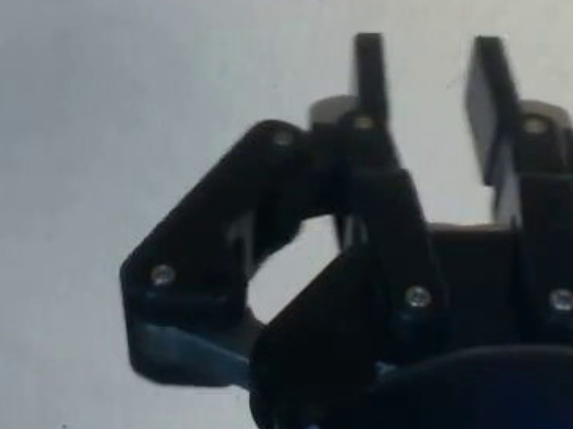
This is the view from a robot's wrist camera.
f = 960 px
### Would the white cloth located at x=93, y=65 be farther from the viewpoint than the spot at x=198, y=391? (Y/N)
N

### How far away does the spot at x=32, y=149 sit from the point where this was shot, in cm?
52.1 centimeters, roughly.

### Which one's nearer, the spot at x=548, y=11 or the spot at x=147, y=183?
That's the spot at x=548, y=11.

### From the camera, how far is the spot at x=174, y=41, in cm?
Looks like 47.3 centimeters.

### Please tell me the depth of the spot at x=567, y=95 as seen from the camera. (Unit: cm)
Depth: 48.3 centimeters.

### For this image, determine the depth of the spot at x=155, y=109. (Unit: cm)
50.0 centimeters.

